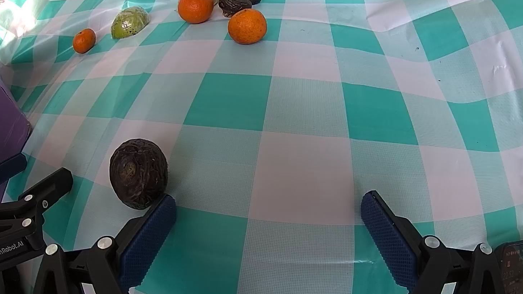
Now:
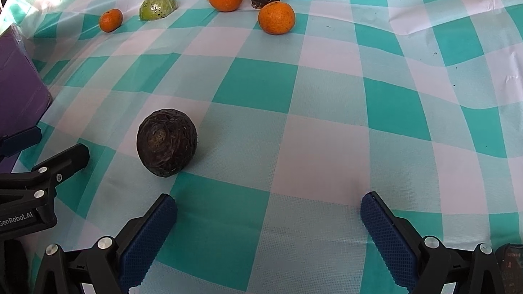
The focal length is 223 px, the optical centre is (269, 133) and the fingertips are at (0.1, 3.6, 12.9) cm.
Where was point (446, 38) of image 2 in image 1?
[427, 31]
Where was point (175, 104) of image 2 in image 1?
[147, 130]
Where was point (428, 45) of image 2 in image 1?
[409, 40]
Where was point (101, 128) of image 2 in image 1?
[79, 157]
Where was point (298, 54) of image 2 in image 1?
[271, 63]
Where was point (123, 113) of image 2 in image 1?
[98, 141]
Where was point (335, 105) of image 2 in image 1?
[312, 116]
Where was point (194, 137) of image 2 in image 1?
[163, 168]
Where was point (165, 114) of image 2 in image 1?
[133, 145]
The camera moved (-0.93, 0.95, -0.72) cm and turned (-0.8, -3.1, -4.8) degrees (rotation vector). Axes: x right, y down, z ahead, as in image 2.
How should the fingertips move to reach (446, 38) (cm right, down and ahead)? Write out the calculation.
In image 1: (427, 31)
Lens distortion: too large to triangulate
Depth ≈ 17.9 cm
Right of the camera ≈ 20.6 cm
Down from the camera ≈ -11.1 cm
Offset = (right, down, depth) - fingertips = (20.6, -11.1, 17.9) - (0.1, 3.6, 12.9) = (20.5, -14.7, 5.0) cm
Is that point where the fingertips would close? no
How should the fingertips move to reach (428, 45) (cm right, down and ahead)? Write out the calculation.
In image 1: (409, 40)
Lens distortion: too large to triangulate
Depth ≈ 20.2 cm
Right of the camera ≈ 19.2 cm
Down from the camera ≈ -10.7 cm
Offset = (right, down, depth) - fingertips = (19.2, -10.7, 20.2) - (0.1, 3.6, 12.9) = (19.1, -14.3, 7.3) cm
Is that point where the fingertips would close? no
